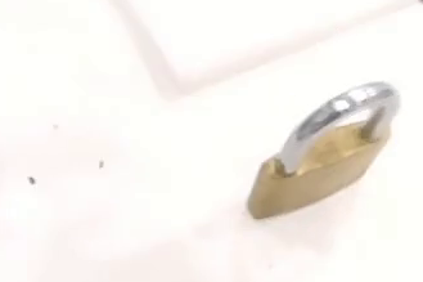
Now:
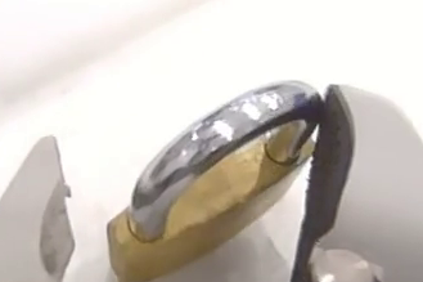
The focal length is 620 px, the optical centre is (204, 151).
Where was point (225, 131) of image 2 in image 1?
[343, 108]
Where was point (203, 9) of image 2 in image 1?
[319, 46]
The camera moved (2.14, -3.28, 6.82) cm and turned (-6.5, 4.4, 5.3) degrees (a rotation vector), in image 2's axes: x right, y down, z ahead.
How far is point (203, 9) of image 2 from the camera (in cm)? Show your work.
Match in image 1: (319, 46)
Lens distortion: small
Without the rotation = (319, 46) rotated by (6.5, -4.4, -5.3) degrees = (259, -35)
Disparity in x = 259 - 203 = 56 px
Pixels from centre = 259 - 204 = 55 px
Depth = (focal length * move right - pixels from centre * move ahead) / disparity = (620 * 2.14 - 55 * 6.82) / 56 = (1326.8 - 375.1) / 56 = 951.7 / 56 = 17.0 cm
